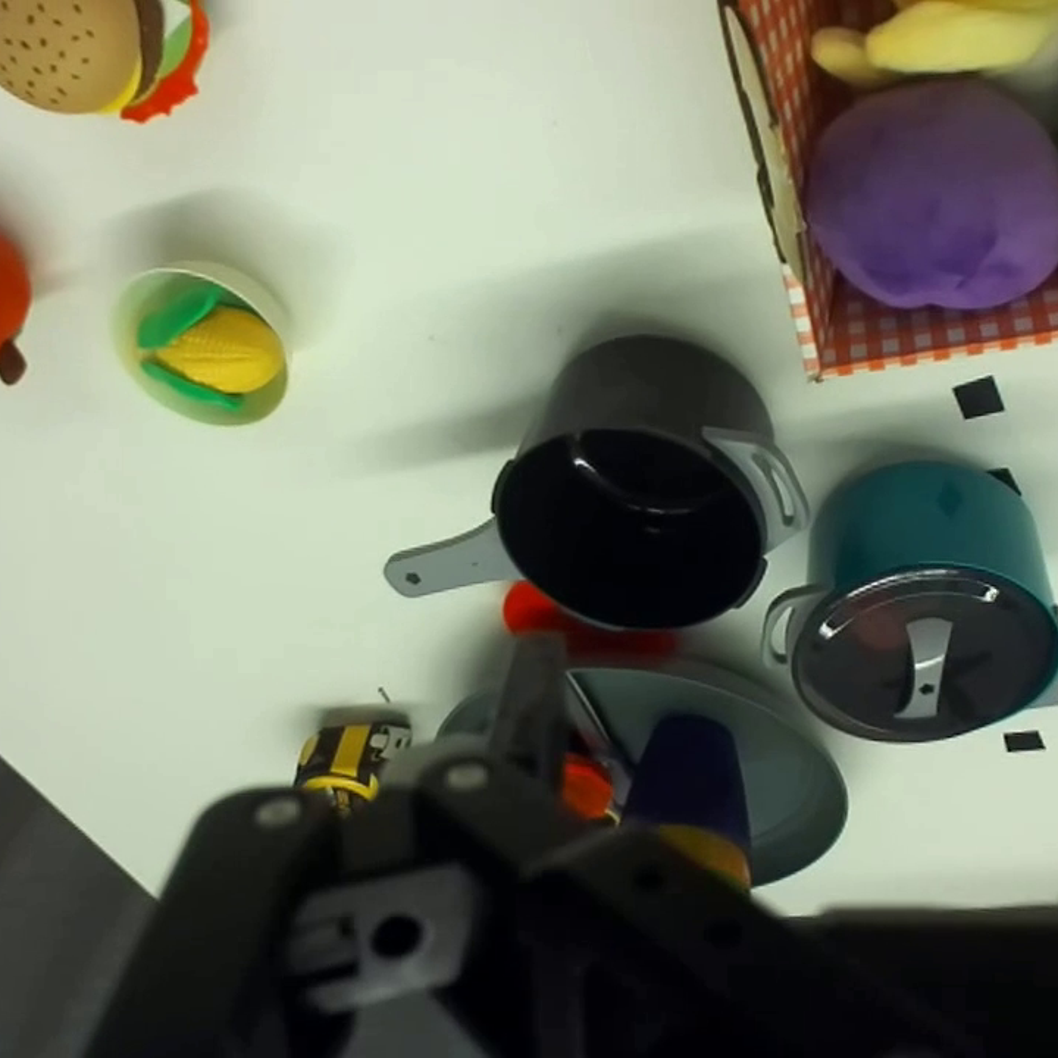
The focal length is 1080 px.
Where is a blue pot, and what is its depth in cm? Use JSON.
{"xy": [933, 644], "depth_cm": 45.7}
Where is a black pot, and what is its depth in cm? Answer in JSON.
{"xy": [645, 490], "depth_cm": 52.3}
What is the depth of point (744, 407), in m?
0.45
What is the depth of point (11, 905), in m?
1.71
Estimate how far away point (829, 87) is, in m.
0.35
